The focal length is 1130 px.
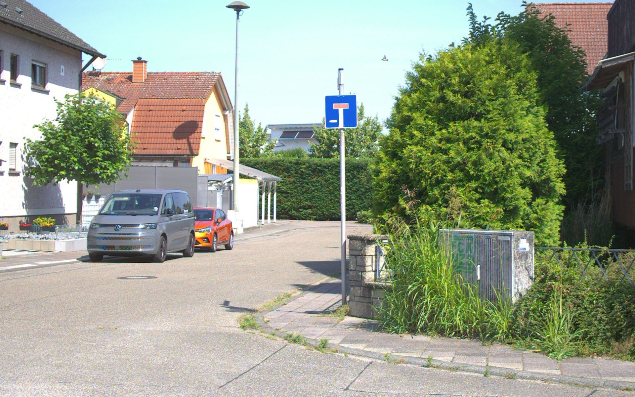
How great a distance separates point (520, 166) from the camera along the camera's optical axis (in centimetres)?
1684

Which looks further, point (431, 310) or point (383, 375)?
point (431, 310)

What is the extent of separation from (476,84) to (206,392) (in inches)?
381

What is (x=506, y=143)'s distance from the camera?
1702 cm

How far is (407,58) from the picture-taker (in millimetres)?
22361

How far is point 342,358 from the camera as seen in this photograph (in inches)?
429

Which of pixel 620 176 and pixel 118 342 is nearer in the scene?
pixel 118 342

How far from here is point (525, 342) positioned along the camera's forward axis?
1118 cm

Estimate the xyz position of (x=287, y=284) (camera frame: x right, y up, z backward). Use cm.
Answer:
(-54, -168, -2147)

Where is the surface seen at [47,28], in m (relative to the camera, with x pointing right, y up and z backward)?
(-8.53, 5.24, -36.09)

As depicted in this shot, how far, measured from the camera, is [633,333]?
10.3 m

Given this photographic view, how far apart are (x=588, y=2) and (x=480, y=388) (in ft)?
159

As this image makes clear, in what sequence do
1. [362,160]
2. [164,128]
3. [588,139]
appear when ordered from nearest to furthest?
[588,139], [164,128], [362,160]

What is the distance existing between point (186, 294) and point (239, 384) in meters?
9.56

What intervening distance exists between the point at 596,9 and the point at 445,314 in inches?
1772

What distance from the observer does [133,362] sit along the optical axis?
10.5 m

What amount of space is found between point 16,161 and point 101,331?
76.9 feet

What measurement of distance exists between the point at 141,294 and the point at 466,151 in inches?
229

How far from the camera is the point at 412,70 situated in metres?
18.5

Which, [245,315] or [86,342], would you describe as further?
[245,315]

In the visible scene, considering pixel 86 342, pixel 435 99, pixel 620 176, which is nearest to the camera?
pixel 86 342

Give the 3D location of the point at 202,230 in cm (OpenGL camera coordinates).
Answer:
(-324, -101, -3266)

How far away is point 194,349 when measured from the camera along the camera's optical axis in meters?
11.4
